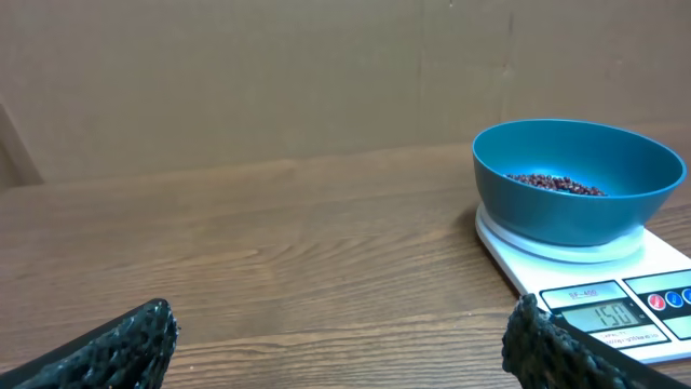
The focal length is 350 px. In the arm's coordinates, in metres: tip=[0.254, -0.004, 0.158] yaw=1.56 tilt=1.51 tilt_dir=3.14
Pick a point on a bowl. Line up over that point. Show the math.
Bowl: pixel (612, 160)
Going straight down, the gripper lands: below the picture
Gap right in the picture ≈ 0.269 m
Gap up in the picture ≈ 0.265 m
Picture right, in the arm's axes = (cos(yaw), sin(yaw)) = (cos(1.56), sin(1.56)) = (0.011, 1.000)
Picture up, in the arm's axes = (-sin(yaw), cos(yaw)) = (-1.000, 0.011)
Move = gap right * picture right + gap up * picture up = 0.269 * (0.011, 1.000) + 0.265 * (-1.000, 0.011) = (-0.262, 0.272) m
Target = tip + move = (0.254, -0.004) + (-0.262, 0.272) = (-0.008, 0.268) m
Length of the move = sqrt((-0.262)^2 + 0.272^2) = 0.378 m
Lined up before moving (within 0.02 m)? 0.378 >= 0.02, so no
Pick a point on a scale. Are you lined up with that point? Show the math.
Scale: pixel (615, 285)
Going straight down, the gripper lands: below the picture
Gap right in the picture ≈ 0.213 m
Gap up in the picture ≈ 0.147 m
Picture right, in the arm's axes = (cos(yaw), sin(yaw)) = (cos(1.56), sin(1.56)) = (0.011, 1.000)
Picture up, in the arm's axes = (-sin(yaw), cos(yaw)) = (-1.000, 0.011)
Move = gap right * picture right + gap up * picture up = 0.213 * (0.011, 1.000) + 0.147 * (-1.000, 0.011) = (-0.145, 0.215) m
Target = tip + move = (0.254, -0.004) + (-0.145, 0.215) = (0.109, 0.211) m
Length of the move = sqrt((-0.145)^2 + 0.215^2) = 0.259 m
Lined up (within 0.02 m)? 0.259 >= 0.02, so no
